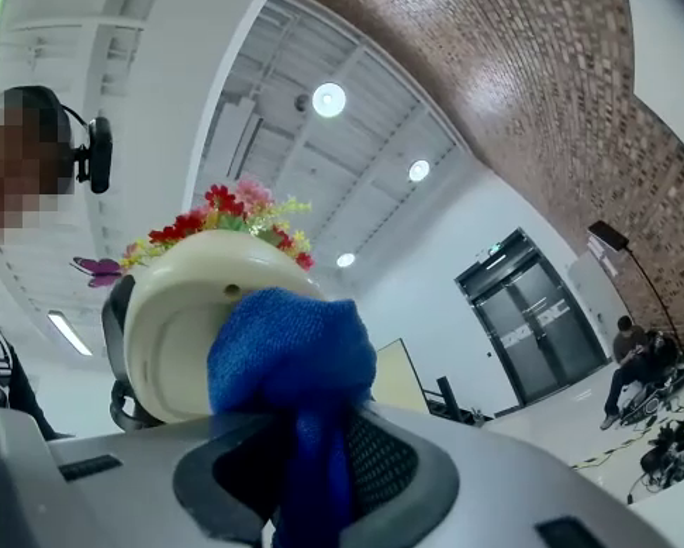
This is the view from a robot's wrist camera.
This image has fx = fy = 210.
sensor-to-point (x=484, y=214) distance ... 4.5 m
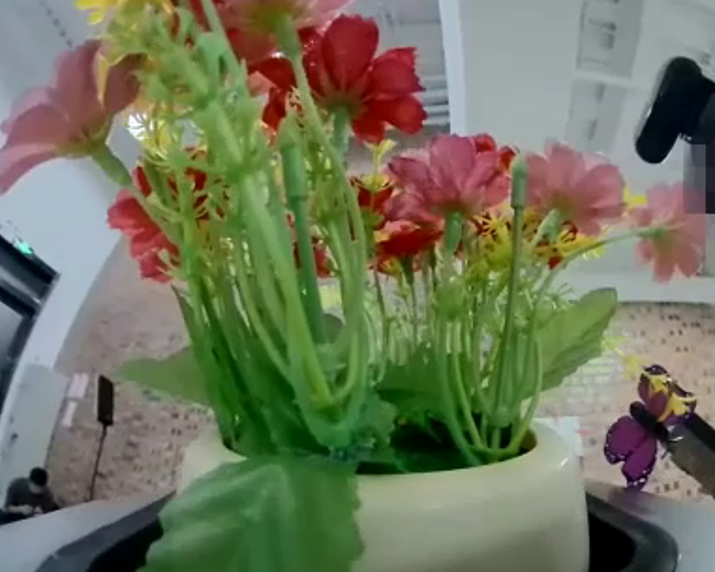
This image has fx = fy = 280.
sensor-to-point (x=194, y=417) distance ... 1.8 m
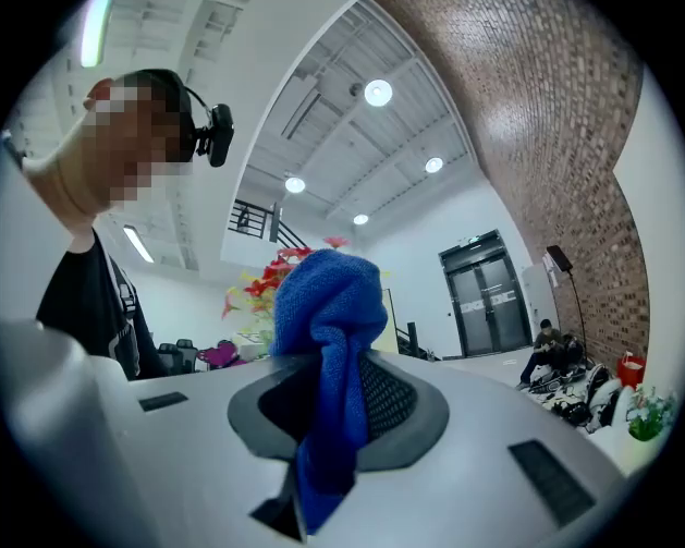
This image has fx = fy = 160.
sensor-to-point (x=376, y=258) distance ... 6.5 m
